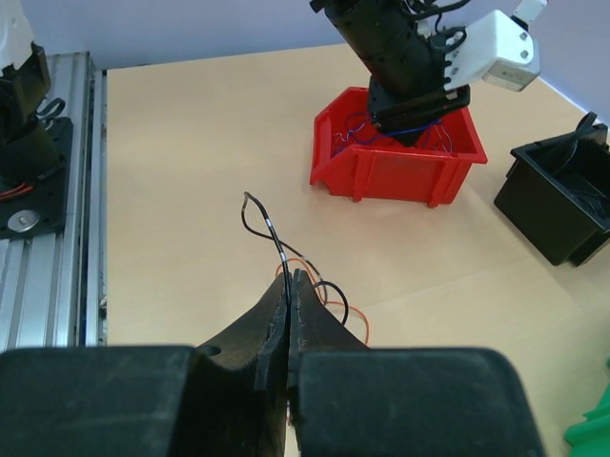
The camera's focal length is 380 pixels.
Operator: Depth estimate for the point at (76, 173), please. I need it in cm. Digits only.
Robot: 44.2
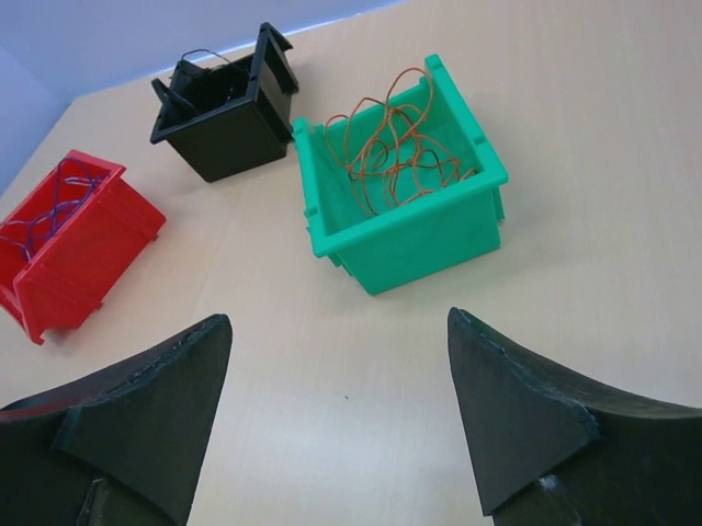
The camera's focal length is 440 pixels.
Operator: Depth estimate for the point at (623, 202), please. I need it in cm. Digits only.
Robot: 28.9
